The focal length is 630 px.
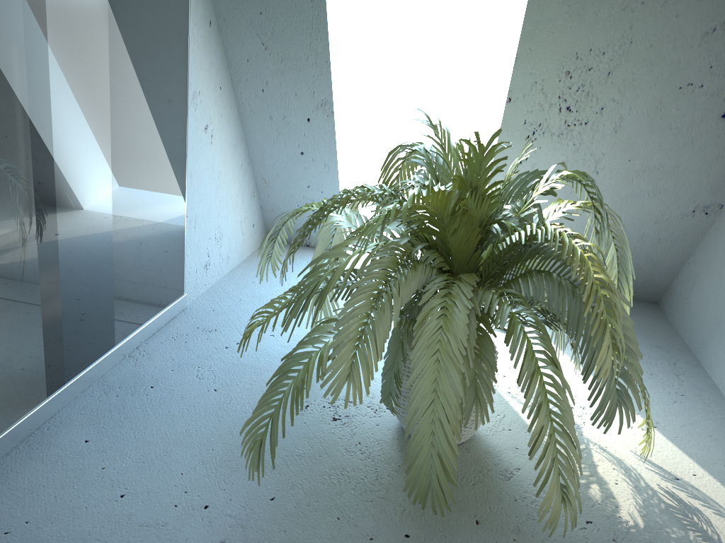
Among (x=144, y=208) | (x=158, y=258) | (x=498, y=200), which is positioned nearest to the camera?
(x=498, y=200)

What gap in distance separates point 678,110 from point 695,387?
39.2 inches

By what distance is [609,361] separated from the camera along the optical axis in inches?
50.5

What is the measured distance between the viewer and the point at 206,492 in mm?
1478

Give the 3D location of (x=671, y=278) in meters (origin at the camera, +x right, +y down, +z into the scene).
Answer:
(1.45, 0.03, 2.94)

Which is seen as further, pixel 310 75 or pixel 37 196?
pixel 310 75

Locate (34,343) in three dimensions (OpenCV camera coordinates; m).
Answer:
(-0.82, 0.18, 1.57)

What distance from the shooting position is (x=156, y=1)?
1865 mm

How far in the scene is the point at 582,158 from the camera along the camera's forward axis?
246 centimetres

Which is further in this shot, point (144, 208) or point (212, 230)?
point (212, 230)

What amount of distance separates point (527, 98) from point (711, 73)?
589 millimetres

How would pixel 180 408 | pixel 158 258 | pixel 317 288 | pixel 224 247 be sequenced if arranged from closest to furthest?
pixel 317 288
pixel 180 408
pixel 158 258
pixel 224 247

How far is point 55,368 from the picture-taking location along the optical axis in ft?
5.49

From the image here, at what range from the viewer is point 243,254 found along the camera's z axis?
303 centimetres

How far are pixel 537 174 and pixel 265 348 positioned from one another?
1103 millimetres

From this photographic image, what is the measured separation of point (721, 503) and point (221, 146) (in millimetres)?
2080

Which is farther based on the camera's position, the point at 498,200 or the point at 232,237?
the point at 232,237

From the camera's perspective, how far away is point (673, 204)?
8.40 ft

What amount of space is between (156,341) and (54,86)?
0.96m

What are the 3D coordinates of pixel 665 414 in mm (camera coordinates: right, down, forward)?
(1002, 474, 2074)

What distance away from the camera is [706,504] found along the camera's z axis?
1.65 meters

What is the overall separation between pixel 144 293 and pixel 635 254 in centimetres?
212

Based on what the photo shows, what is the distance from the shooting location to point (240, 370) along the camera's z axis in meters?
2.04
